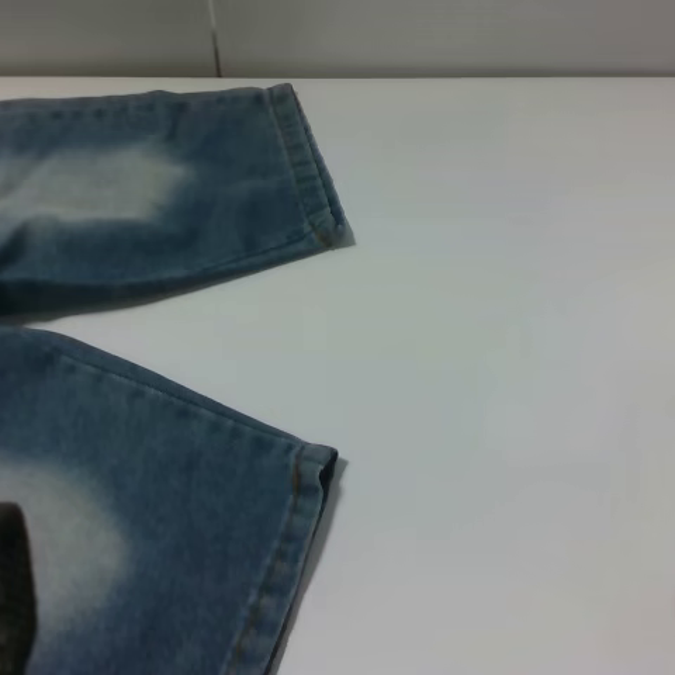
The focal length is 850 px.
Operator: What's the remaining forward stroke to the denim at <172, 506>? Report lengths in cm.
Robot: 25.1
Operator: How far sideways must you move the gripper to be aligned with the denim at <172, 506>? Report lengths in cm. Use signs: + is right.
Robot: -7.0
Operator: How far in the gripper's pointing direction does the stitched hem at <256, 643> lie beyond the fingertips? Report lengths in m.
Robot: 0.192
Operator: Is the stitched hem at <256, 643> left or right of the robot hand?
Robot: left
